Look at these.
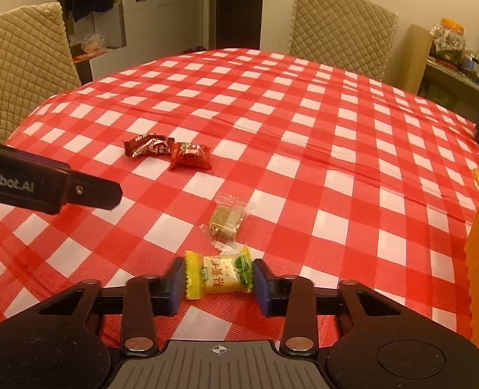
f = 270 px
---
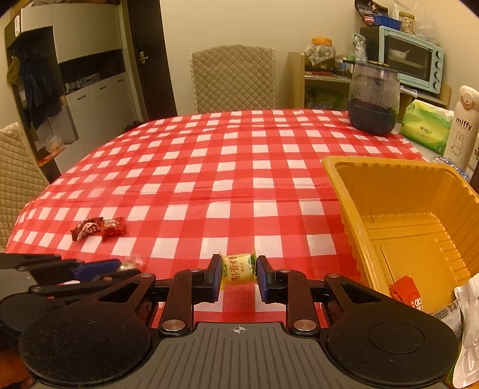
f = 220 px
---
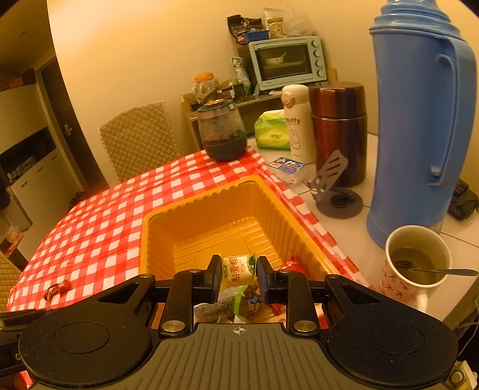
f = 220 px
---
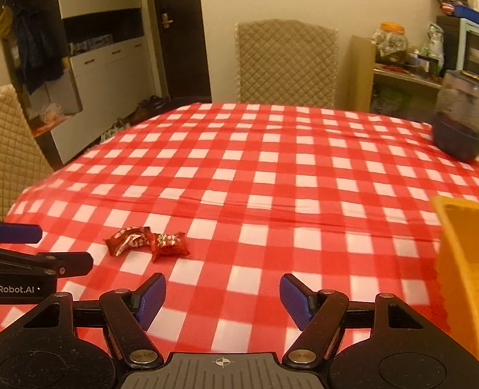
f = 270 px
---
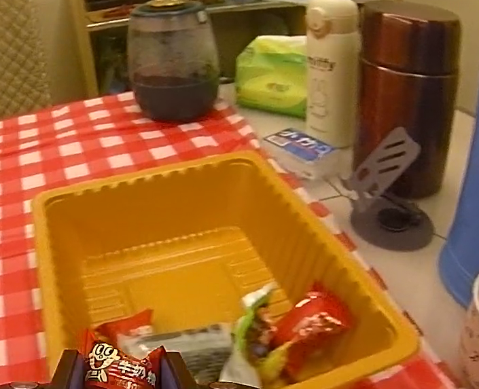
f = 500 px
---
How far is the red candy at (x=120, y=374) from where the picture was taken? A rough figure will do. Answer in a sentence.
The red candy at (x=120, y=374) sits 13 cm from the camera.
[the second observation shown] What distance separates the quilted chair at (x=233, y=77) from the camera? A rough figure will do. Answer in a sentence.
Along the camera's viewing axis, the quilted chair at (x=233, y=77) is 100 cm out.
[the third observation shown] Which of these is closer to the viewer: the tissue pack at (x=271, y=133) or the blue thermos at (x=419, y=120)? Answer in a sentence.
The nearer to the camera, of the tissue pack at (x=271, y=133) and the blue thermos at (x=419, y=120), is the blue thermos.
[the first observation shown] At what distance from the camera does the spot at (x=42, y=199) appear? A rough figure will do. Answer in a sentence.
The camera's distance to the spot at (x=42, y=199) comes out to 10 cm.
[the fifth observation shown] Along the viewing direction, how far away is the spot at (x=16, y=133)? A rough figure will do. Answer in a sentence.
The range from the camera to the spot at (x=16, y=133) is 71 cm.
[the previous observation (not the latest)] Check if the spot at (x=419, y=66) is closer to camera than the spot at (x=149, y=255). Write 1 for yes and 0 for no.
0
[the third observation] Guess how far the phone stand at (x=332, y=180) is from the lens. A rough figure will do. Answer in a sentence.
The camera is separated from the phone stand at (x=332, y=180) by 33 cm.
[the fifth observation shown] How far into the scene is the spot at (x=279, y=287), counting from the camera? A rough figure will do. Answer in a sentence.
The scene depth at the spot at (x=279, y=287) is 42 cm.
